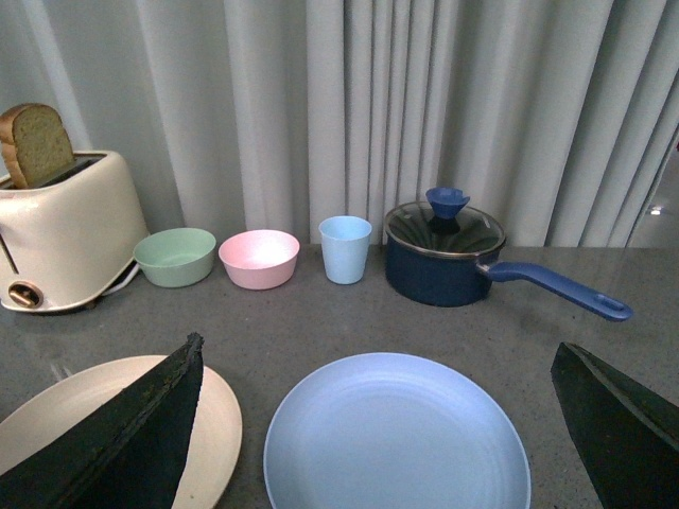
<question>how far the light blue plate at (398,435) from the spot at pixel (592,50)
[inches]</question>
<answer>21.5 in</answer>
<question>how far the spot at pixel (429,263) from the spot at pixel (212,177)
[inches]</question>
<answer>15.1 in</answer>
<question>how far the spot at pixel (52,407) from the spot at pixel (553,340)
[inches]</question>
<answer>21.6 in</answer>
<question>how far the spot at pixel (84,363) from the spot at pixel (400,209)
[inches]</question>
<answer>18.0 in</answer>
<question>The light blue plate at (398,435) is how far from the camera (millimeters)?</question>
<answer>393 mm</answer>
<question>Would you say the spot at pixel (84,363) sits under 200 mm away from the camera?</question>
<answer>no</answer>
